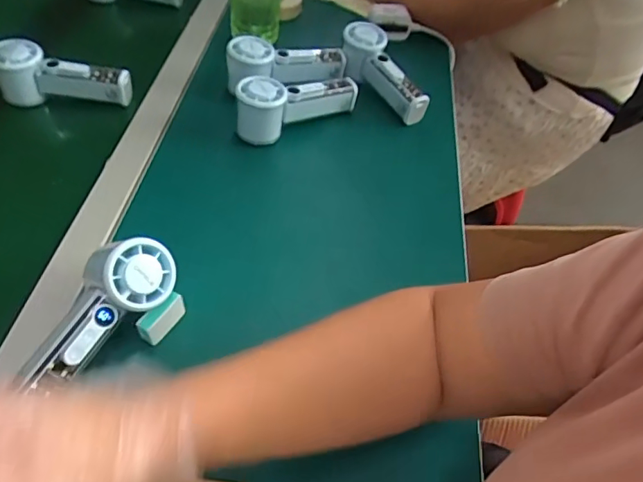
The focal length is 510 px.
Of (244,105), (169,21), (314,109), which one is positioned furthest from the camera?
(169,21)

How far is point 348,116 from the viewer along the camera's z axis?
63.5cm

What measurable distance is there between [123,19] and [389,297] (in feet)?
2.296

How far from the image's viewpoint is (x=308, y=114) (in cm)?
60.7

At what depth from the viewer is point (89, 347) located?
1.241 feet

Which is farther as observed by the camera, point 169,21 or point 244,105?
point 169,21

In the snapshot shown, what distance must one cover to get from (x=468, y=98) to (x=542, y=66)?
14.5 centimetres

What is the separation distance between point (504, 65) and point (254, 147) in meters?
0.482

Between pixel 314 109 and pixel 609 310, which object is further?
pixel 314 109

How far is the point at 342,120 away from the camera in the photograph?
0.631 m

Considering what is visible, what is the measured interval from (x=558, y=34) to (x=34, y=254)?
42.11 inches

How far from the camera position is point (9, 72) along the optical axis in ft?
1.891

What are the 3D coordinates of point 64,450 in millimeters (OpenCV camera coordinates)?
(-104, 85, 207)

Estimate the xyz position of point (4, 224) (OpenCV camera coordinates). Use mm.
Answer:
(-644, -33, 1041)

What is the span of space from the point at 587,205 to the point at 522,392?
1.072 meters

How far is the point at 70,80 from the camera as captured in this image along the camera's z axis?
1.951ft

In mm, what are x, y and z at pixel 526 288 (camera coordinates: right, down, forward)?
(127, 29, 317)

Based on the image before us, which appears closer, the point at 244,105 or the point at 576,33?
the point at 244,105

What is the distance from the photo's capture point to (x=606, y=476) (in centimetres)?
22.6

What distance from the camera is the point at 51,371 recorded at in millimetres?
370

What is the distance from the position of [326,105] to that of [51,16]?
59.4 centimetres

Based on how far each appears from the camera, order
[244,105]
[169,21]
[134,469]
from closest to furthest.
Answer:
[134,469] < [244,105] < [169,21]

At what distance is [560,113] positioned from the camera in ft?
2.817
